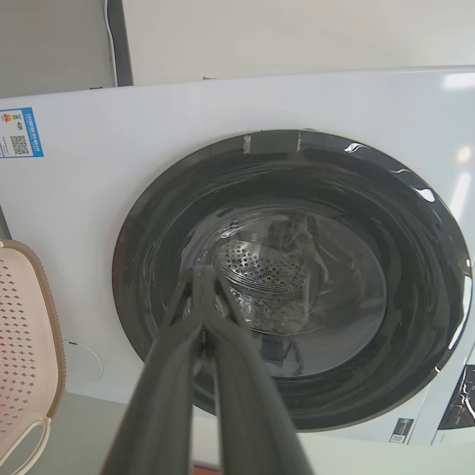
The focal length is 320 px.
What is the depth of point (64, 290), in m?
0.603
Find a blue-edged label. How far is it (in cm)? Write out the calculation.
Position in the image: (6, 127)
Opposite edges: (4, 109), (9, 157)
Size in the image = sqrt((9 - 4)^2 + (157 - 109)^2) = 48 px
Actual size ≈ 7.2 cm
Distance = focal length * actual size / size in the image = 320 * 7.2 / 48 = 48.0 cm
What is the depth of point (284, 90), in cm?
38.7
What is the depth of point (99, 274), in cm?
56.6
